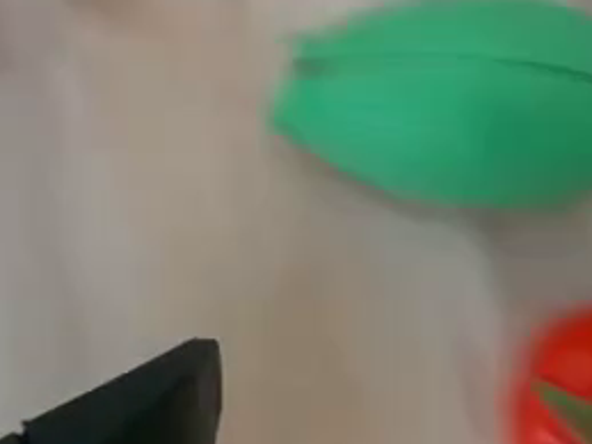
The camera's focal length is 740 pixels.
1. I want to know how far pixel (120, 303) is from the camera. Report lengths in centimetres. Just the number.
20.2
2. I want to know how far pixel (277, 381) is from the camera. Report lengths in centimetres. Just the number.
19.6
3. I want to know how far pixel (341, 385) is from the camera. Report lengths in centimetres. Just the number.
19.5
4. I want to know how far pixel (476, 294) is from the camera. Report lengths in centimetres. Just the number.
19.4
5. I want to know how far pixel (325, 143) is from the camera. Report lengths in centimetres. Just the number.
19.9
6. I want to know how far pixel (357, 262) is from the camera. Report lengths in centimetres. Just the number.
19.8
